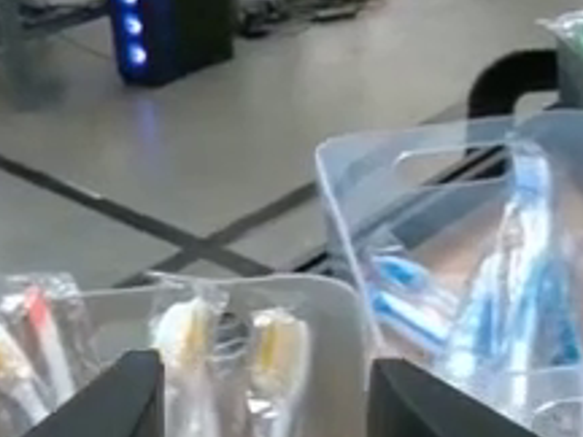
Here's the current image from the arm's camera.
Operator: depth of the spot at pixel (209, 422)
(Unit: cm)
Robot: 26.6 centimeters
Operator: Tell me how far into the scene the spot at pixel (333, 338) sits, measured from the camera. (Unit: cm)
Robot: 30.4 centimeters
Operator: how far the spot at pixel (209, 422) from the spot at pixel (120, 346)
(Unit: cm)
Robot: 4.4 centimeters
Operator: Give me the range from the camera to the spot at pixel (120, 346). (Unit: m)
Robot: 0.289 meters
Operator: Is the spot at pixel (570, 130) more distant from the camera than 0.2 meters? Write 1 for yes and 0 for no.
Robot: 1
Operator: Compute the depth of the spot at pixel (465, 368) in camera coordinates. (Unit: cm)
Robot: 34.2 centimeters
